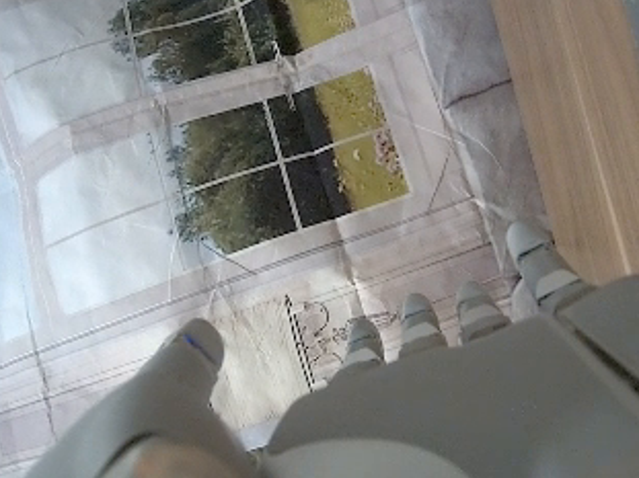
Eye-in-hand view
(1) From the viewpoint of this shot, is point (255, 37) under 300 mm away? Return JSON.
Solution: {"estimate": false}
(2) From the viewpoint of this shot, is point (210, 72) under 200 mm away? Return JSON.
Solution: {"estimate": false}
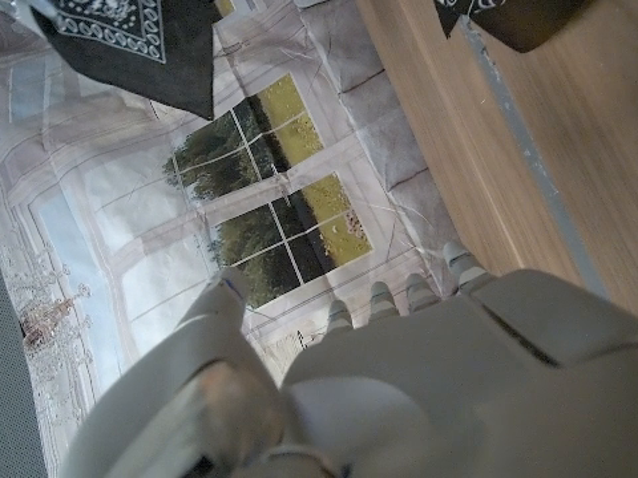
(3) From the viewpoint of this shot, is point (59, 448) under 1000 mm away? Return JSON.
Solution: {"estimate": true}
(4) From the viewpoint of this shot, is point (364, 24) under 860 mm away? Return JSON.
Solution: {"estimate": true}
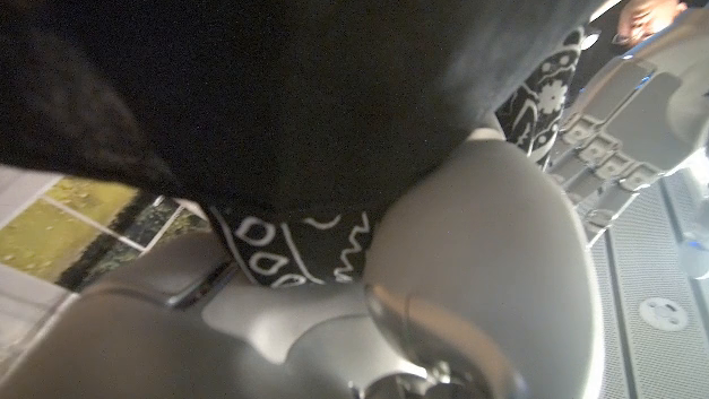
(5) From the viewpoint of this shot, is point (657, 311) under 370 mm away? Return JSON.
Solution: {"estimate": false}
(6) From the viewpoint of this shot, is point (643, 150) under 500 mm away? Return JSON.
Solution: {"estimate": true}
